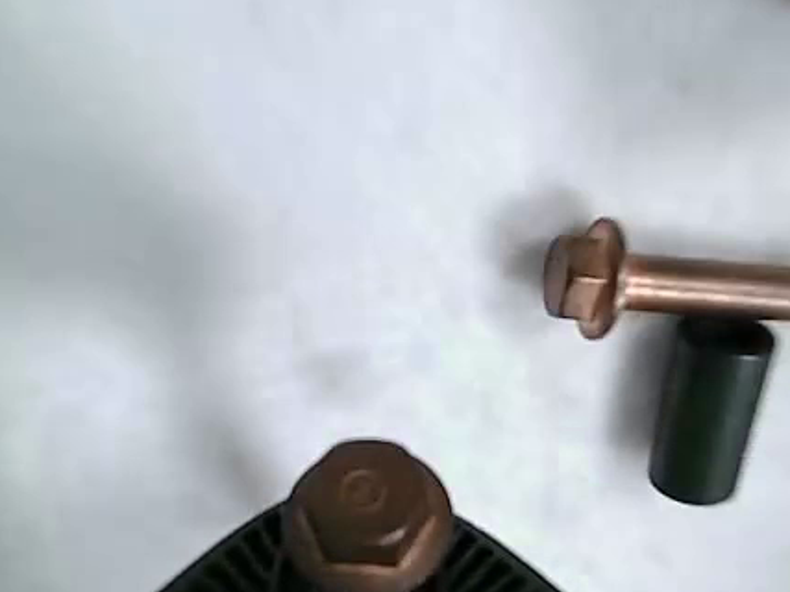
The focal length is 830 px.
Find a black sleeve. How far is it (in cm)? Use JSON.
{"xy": [711, 407], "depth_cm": 15.4}
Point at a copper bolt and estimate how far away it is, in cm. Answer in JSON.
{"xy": [369, 502], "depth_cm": 10.4}
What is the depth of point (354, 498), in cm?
10.5
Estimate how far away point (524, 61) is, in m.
0.13
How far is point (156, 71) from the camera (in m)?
0.13
